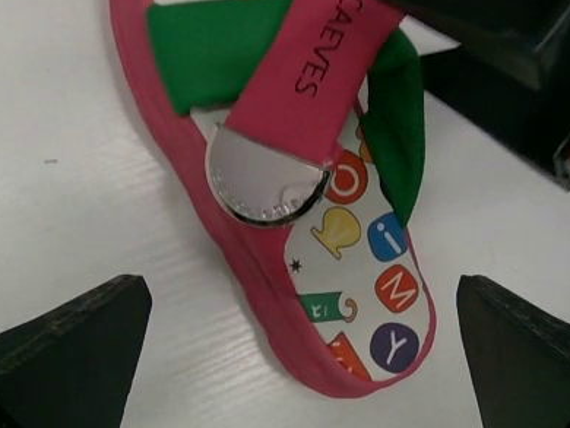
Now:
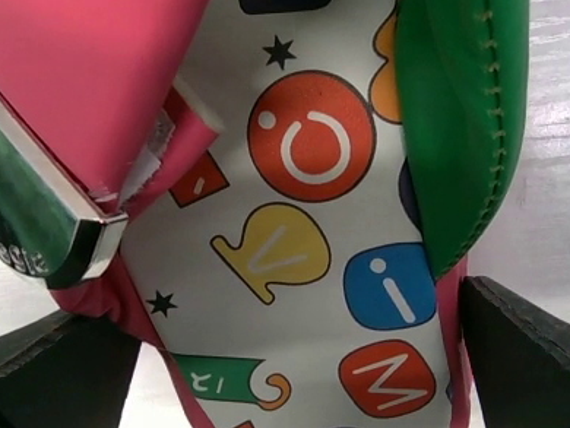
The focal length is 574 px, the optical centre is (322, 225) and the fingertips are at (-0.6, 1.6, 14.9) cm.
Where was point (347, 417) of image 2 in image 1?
[384, 316]
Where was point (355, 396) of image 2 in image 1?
[385, 302]
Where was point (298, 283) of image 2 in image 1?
[349, 244]
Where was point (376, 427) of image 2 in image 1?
[398, 318]
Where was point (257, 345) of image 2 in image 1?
[337, 283]
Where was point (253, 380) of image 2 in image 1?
[339, 305]
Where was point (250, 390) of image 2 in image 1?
[339, 311]
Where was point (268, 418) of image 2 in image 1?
[350, 327]
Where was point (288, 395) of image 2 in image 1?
[356, 310]
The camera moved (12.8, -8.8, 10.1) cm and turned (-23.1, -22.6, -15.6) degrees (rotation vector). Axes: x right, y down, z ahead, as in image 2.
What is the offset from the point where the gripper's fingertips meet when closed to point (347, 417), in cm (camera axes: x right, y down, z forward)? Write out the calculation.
In image 1: (384, 316)
Lens distortion: small
With the camera's turn undone = (384, 316) rotated by (23.1, 22.6, 15.6) degrees = (642, 128)
Parallax in x = 642 - 347 = 295 px
Pixels from centre = 642 - 322 = 320 px
Depth = (focal length * move right - pixels from centre * move ahead) / parallax = (574 * 12.8 - 320 * 10.1) / 295 = (7347.2 - 3232) / 295 = 4115.2 / 295 = 13.9 cm
Right of the camera = (x - centre x) * depth / focal length = (347 - 322) * 13.9 / 574 = 0.6 cm
Down from the camera = (y - centre y) * depth / focal length = (417 - 225) * 13.9 / 574 = 4.6 cm
From the fingertips = (right, down, depth) - fingertips = (0.6, 4.6, 13.9) - (-0.6, 1.6, 14.9) = (1.2, 3.0, -1.0) cm
Between the fingers? maybe
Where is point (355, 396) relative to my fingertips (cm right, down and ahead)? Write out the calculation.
In image 1: (385, 302)
Lens distortion: small
With the camera's turn undone = (385, 302) rotated by (23.1, 22.6, 15.6) degrees = (650, 113)
Parallax in x = 650 - 355 = 295 px
Pixels from centre = 650 - 322 = 328 px
Depth = (focal length * move right - pixels from centre * move ahead) / parallax = (574 * 12.8 - 328 * 10.1) / 295 = (7347.2 - 3312.8) / 295 = 4034.4 / 295 = 13.7 cm
Right of the camera = (x - centre x) * depth / focal length = (355 - 322) * 13.7 / 574 = 0.8 cm
Down from the camera = (y - centre y) * depth / focal length = (396 - 225) * 13.7 / 574 = 4.1 cm
From the fingertips = (right, down, depth) - fingertips = (0.8, 4.1, 13.7) - (-0.6, 1.6, 14.9) = (1.4, 2.5, -1.2) cm
Between the fingers? maybe
